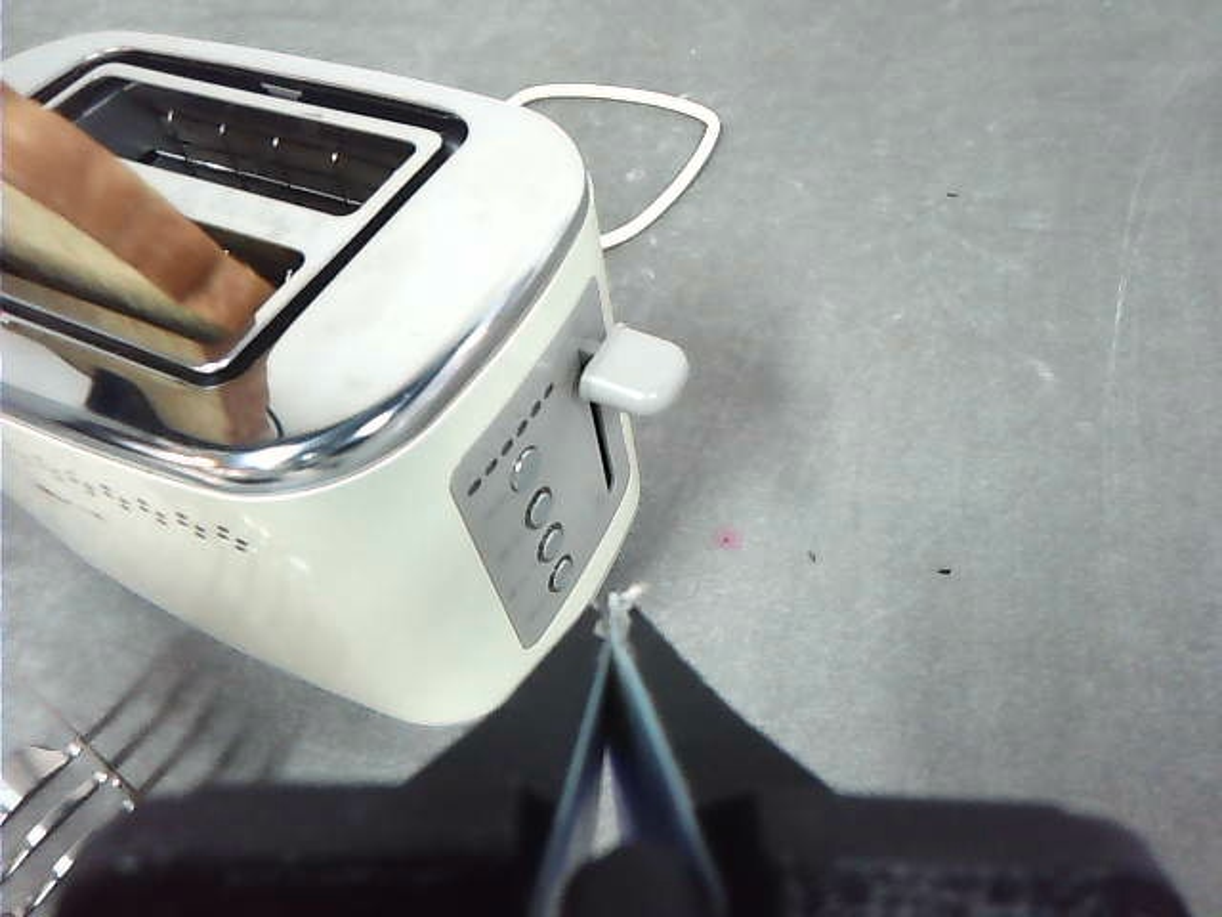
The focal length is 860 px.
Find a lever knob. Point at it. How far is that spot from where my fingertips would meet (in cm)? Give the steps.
Where the fingertips would meet: at (625, 621), depth ~ 13.4 cm
Lever knob: at (634, 369), depth ~ 26.7 cm
Forward = object depth - fingertip depth = 26.7 - 13.4 = 13.3 cm
Right of the fingertips ~ 0.3 cm
Down from the fingertips ~ -5.3 cm
Distance = sqrt(forward**2 + right**2 + down**2) = sqrt(13.3**2 + 0.3**2 + (-5.3)**2) = 14.3 cm
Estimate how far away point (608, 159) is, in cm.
54.9
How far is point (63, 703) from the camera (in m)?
0.367
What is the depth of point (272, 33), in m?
0.699
